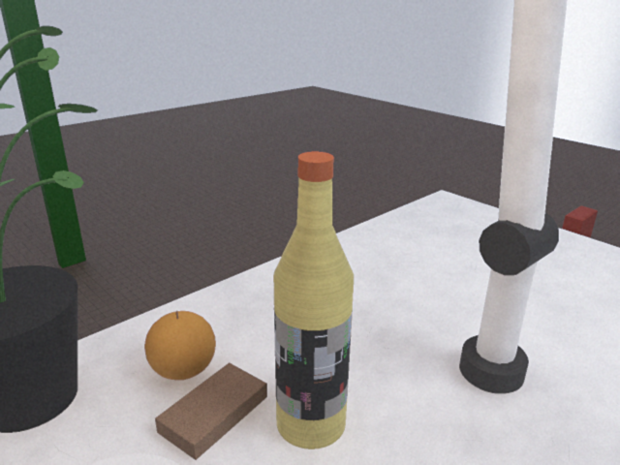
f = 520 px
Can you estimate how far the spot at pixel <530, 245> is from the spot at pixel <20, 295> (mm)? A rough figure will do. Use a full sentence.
Taking depth into account, the spot at pixel <20, 295> and the spot at pixel <530, 245> are 528 millimetres apart.
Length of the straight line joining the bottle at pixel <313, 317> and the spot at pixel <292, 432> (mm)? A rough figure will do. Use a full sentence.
distance from the bottle at pixel <313, 317> to the spot at pixel <292, 432> is roughly 148 millimetres
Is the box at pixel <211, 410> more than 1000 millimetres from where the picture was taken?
no
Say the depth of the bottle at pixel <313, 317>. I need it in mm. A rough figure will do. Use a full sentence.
The photo places the bottle at pixel <313, 317> at a depth of 466 millimetres.
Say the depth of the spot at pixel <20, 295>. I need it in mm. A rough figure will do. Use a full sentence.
The spot at pixel <20, 295> has a depth from the camera of 549 millimetres.
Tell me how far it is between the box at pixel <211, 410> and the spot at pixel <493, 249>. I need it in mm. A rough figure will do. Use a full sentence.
Measured in 3D, the distance from the box at pixel <211, 410> to the spot at pixel <493, 249> is 345 millimetres.
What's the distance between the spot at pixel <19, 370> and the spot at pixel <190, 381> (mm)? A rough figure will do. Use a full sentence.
The Euclidean distance from the spot at pixel <19, 370> to the spot at pixel <190, 381> measures 187 millimetres.
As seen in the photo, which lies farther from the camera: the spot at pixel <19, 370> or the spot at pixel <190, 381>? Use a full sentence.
Between the spot at pixel <19, 370> and the spot at pixel <190, 381>, the more distant from the lens is the spot at pixel <190, 381>.
